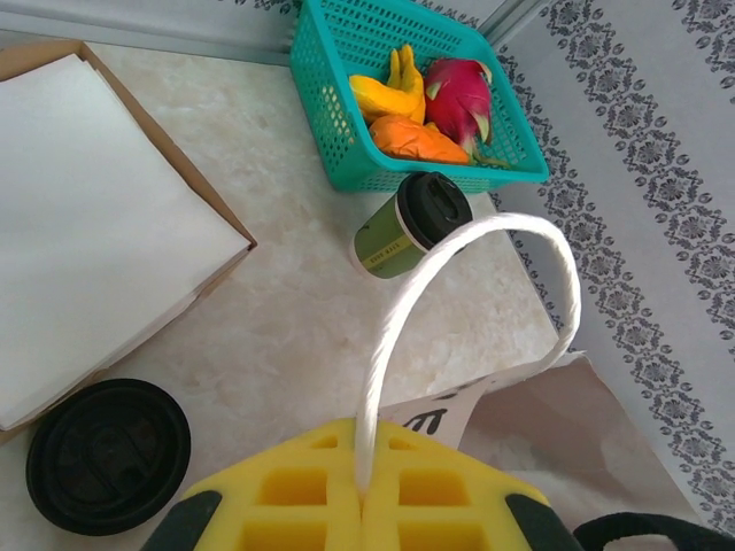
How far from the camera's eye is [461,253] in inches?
24.57

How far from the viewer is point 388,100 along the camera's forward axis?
524 mm

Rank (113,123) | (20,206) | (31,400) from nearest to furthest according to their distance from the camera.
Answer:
(31,400) < (20,206) < (113,123)

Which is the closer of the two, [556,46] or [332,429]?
[332,429]

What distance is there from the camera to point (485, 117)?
617mm

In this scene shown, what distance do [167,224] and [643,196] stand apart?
0.64 m

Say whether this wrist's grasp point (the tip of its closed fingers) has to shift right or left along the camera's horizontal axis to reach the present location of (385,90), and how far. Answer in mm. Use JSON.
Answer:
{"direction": "right", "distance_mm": 29}

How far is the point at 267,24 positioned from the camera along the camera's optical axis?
54.0cm

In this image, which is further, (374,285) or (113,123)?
(374,285)

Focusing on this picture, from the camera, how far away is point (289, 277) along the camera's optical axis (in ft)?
1.46

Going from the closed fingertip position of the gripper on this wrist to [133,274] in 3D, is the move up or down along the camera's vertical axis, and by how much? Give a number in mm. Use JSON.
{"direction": "up", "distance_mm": 37}

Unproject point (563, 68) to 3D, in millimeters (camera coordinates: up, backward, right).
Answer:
(323, -685, 311)

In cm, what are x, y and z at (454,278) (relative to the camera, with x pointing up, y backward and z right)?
(0.1, -59.4, 12.4)

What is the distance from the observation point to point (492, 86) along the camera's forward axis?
0.68 metres

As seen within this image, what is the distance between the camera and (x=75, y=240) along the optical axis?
30.3cm

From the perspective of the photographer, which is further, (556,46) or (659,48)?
(556,46)

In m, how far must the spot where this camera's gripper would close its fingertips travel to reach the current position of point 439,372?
0.43

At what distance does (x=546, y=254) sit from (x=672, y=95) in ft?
0.93

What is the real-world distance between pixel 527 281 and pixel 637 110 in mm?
283

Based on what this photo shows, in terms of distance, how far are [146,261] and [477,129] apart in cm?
47.4

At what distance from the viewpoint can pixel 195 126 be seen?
17.55 inches

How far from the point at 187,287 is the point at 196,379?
0.08 meters

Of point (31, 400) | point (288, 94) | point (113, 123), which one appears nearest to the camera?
point (31, 400)

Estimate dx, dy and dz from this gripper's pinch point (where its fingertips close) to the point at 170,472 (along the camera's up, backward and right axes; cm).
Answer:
(-9.3, -20.3, -12.6)

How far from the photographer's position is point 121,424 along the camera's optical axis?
0.956 feet

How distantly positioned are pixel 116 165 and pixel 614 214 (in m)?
0.66

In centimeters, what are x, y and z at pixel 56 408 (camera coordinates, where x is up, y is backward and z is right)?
(-7.6, -26.4, -17.9)
